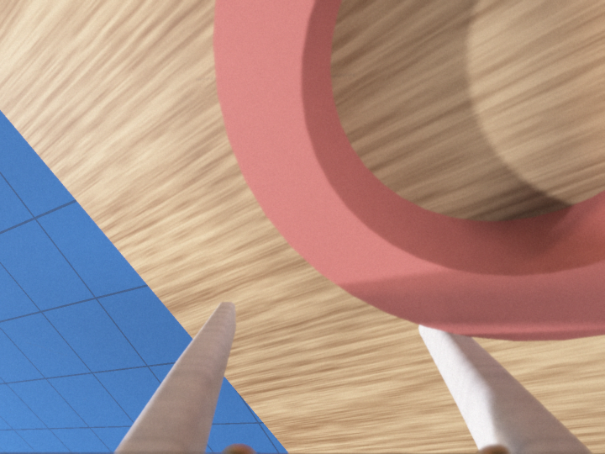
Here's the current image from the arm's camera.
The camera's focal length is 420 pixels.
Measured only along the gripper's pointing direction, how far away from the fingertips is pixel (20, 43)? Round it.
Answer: 3 cm forward.
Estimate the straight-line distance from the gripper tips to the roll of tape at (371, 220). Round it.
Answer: Looks like 4 cm.
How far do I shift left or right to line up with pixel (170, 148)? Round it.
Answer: Just about 5 cm left.
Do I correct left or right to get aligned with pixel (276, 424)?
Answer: Left, I think.
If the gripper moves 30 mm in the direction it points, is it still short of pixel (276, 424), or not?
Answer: Yes
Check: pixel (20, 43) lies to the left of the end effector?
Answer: Yes
